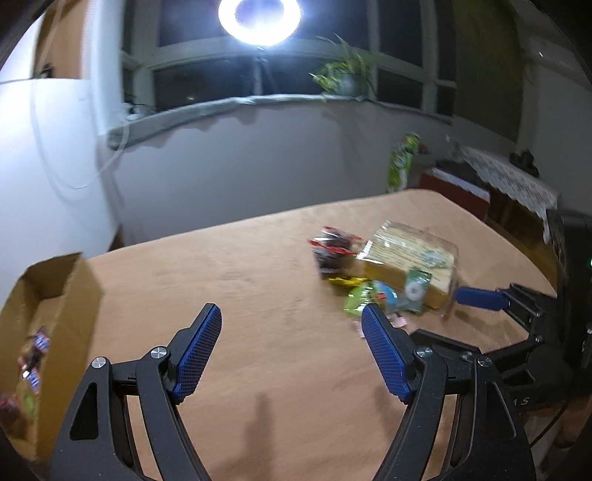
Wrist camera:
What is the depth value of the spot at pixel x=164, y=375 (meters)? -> 0.062
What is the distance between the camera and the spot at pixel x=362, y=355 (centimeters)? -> 17.5
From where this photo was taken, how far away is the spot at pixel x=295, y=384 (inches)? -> 6.1
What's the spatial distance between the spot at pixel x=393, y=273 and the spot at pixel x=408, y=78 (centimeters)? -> 213.2
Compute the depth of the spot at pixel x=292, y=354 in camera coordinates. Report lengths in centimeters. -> 17.8
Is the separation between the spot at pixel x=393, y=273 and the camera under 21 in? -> yes
